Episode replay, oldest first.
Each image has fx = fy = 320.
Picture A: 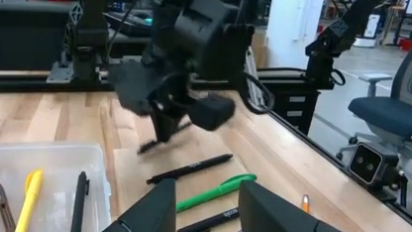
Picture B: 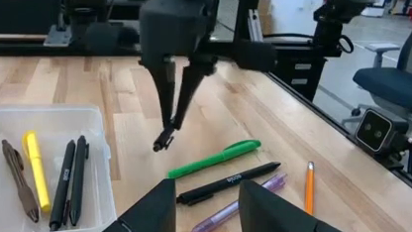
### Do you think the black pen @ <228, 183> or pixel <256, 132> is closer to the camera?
black pen @ <228, 183>

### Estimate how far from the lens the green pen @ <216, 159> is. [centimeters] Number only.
39

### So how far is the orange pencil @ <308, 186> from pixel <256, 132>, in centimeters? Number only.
13

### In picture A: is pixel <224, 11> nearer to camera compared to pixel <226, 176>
Yes

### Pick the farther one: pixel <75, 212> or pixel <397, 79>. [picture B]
pixel <397, 79>

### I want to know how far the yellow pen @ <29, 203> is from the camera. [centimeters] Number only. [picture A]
31

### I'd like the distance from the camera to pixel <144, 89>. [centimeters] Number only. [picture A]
38

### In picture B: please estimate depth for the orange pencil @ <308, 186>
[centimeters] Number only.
35

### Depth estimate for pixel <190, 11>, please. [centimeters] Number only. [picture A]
34

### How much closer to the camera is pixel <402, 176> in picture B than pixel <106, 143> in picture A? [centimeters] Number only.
9

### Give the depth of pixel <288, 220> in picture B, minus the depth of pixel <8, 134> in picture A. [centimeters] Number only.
-40

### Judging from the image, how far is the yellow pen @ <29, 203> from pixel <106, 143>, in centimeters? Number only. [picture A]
19

